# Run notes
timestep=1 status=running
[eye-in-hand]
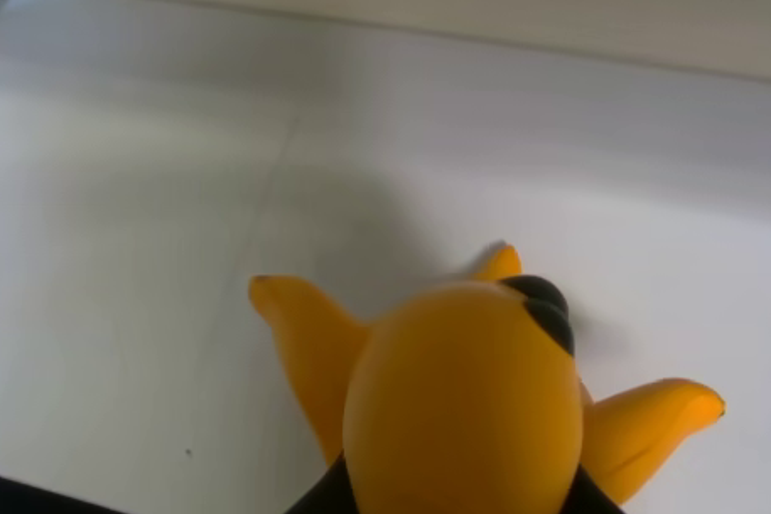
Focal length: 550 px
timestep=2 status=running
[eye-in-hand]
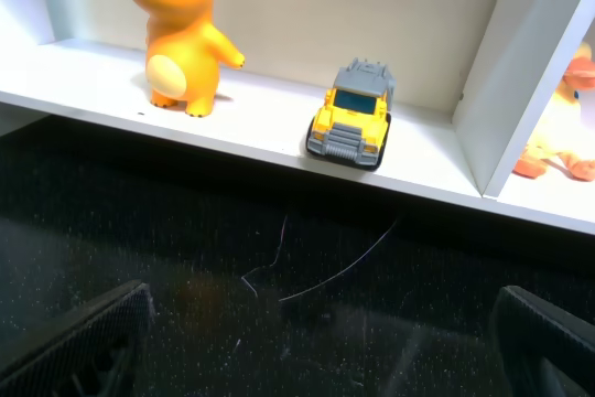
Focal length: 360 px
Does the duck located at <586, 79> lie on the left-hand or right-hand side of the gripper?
Right.
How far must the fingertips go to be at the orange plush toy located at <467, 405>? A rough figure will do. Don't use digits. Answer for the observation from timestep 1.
Three centimetres.
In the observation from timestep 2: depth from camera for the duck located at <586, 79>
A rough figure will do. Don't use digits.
Thirty-one centimetres.
